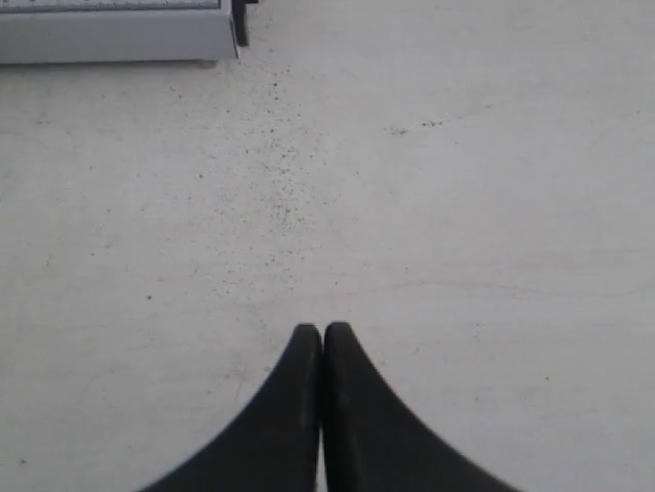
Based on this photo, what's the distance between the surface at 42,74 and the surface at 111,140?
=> 45 mm
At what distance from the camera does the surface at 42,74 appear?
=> 228 mm
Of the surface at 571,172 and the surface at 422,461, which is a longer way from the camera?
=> the surface at 571,172
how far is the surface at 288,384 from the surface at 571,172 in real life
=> 194 mm
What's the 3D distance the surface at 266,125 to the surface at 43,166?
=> 97 mm
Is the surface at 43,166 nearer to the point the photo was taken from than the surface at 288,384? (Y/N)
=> N
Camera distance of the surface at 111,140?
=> 223 mm
